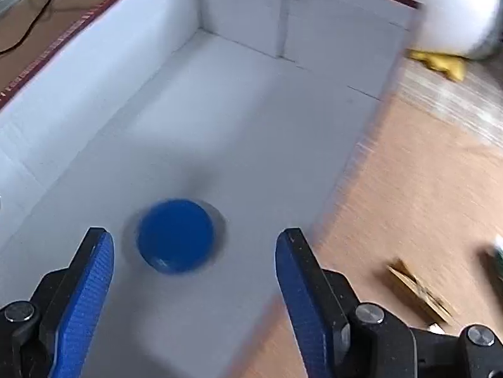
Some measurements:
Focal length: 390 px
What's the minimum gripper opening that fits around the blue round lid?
approx. 0.049 meters
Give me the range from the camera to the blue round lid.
approx. 0.243 meters
